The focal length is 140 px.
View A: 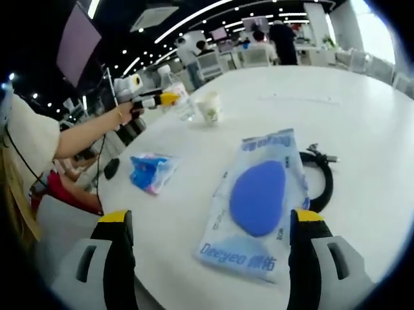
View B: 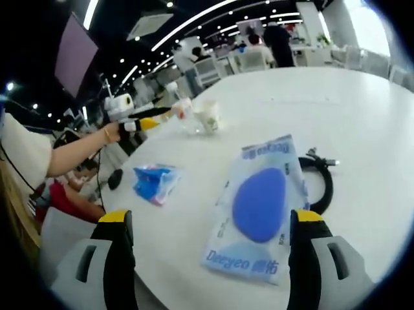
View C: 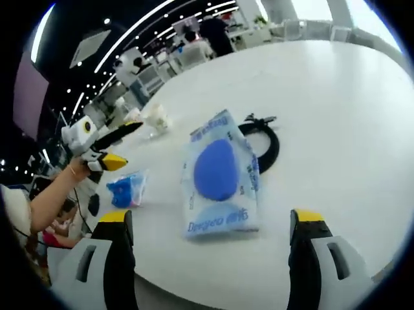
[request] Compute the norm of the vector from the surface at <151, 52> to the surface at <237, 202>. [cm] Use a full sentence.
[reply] The surface at <151, 52> and the surface at <237, 202> are 385.3 centimetres apart.
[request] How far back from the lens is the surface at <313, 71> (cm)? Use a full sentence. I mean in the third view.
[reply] The camera is separated from the surface at <313, 71> by 29.0 centimetres.
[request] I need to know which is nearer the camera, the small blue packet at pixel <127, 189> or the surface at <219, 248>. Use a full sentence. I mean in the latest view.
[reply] Measured from the camera, the closer of the small blue packet at pixel <127, 189> and the surface at <219, 248> is the surface at <219, 248>.
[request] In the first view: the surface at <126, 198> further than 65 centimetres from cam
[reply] No
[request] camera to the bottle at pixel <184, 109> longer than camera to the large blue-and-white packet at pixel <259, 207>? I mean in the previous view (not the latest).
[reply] Yes
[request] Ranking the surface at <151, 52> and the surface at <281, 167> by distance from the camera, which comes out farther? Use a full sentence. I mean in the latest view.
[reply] Of the two, the surface at <151, 52> and the surface at <281, 167>, the farther is the surface at <151, 52>.
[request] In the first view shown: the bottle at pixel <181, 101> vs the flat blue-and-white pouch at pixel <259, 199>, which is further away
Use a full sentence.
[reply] Of the bottle at pixel <181, 101> and the flat blue-and-white pouch at pixel <259, 199>, the camera is farther from the bottle.
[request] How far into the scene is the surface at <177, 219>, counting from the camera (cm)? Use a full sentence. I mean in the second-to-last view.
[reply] As far as I can tell, the surface at <177, 219> is 22.2 centimetres from the camera.
